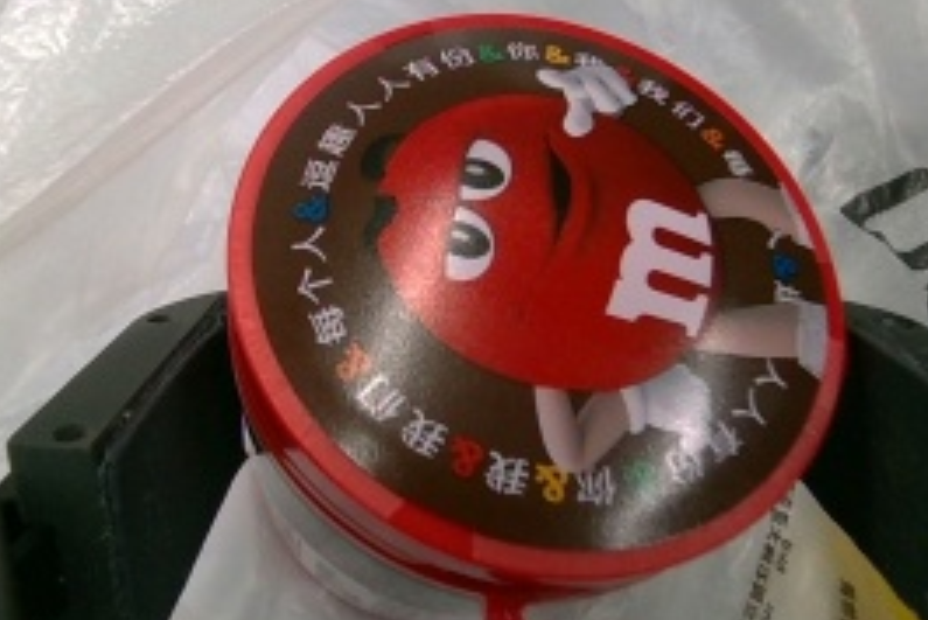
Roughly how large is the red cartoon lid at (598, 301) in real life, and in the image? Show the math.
True span ~ 5.9 cm
Edges: (232, 301), (838, 301)
Span in pixels = 838 - 232 = 606 px
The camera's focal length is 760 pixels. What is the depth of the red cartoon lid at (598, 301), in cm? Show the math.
Depth = focal length * true span / span in pixels = 760 * 5.9 / 606 = 7.4 cm
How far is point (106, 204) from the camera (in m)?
0.155
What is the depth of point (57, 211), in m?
0.152
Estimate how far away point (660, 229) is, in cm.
7.6
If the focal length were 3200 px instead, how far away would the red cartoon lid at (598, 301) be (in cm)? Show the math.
Depth = focal length * true span / span in pixels = 3200 * 5.9 / 606 = 31.2 cm
